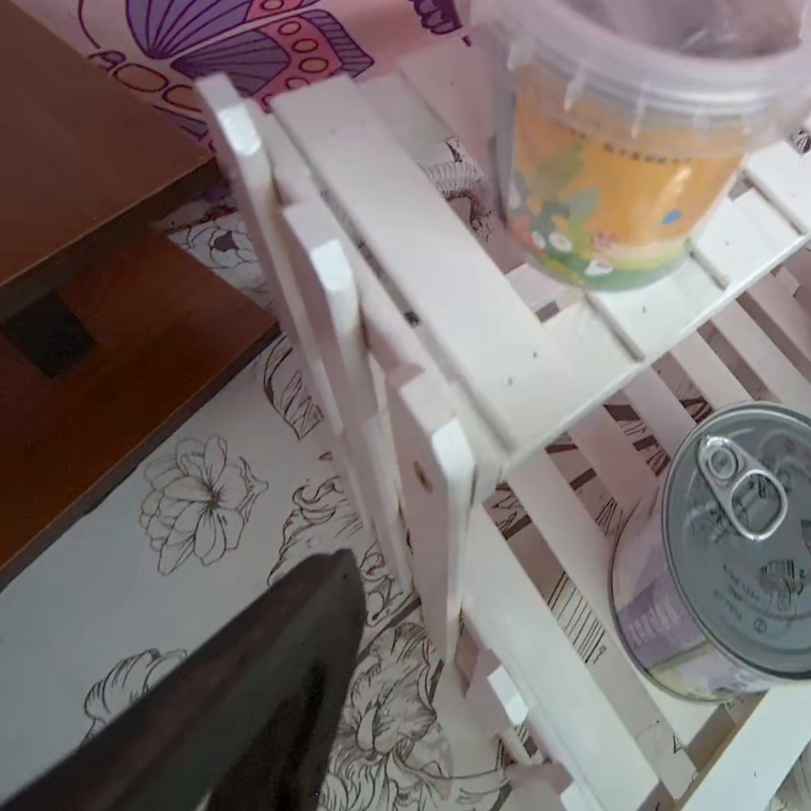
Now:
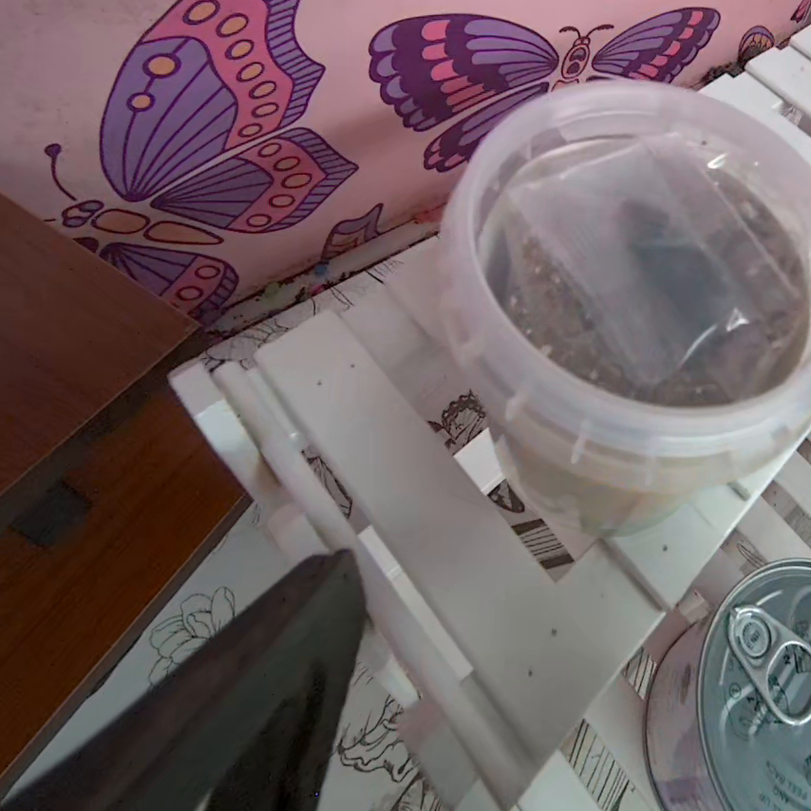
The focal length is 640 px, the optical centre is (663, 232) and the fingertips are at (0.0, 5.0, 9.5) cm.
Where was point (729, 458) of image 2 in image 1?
[713, 122]
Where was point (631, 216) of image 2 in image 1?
out of view
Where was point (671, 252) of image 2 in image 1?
out of view
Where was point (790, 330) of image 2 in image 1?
[775, 47]
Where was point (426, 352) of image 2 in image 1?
[437, 133]
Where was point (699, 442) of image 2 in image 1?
[688, 97]
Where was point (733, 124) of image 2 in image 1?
out of view
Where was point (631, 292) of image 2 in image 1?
out of view
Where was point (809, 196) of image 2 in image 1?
out of view
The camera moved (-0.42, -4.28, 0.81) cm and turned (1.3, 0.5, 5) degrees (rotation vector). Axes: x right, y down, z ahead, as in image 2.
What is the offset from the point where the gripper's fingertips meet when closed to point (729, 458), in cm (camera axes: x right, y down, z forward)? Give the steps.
In image 1: (713, 122)
Lens distortion: small
Corrected for the turn = (713, 122) rotated by (-1.3, -0.5, -5) degrees = (698, 133)
Disparity in y = 133 - 458 = -325 px
Pixels from centre = 133 - 232 = -99 px
Depth = (focal length * move down - pixels from centre * move ahead) / disparity = (640 * (-4.28) - (-99) * 0.81) / (-325) = (-2739.2 - (-80.19)) / (-325) = -2659.01 / (-325) = 8.2 cm
Right of the camera: about 0.9 cm
Down from the camera: about 2.7 cm
Offset = (right, down, depth) - fingertips = (0.9, 2.7, 8.2) - (0.0, 5.0, 9.5) = (0.9, -2.3, -1.3) cm
Would closing now pinch that exact spot? no
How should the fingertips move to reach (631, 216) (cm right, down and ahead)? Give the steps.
In image 1: out of view, so can't triangulate
Depth by eye: about 10.6 cm
Right of the camera = (x - centre x) * depth / focal length = (631 - 663) * 10.6 / 640 = -0.5 cm
Down from the camera = (y - centre y) * depth / focal length = (216 - 232) * 10.6 / 640 = -0.3 cm
Offset = (right, down, depth) - fingertips = (-0.5, -0.3, 10.6) - (0.0, 5.0, 9.5) = (-0.5, -5.3, 1.1) cm
Would closing now pinch that exact spot? no
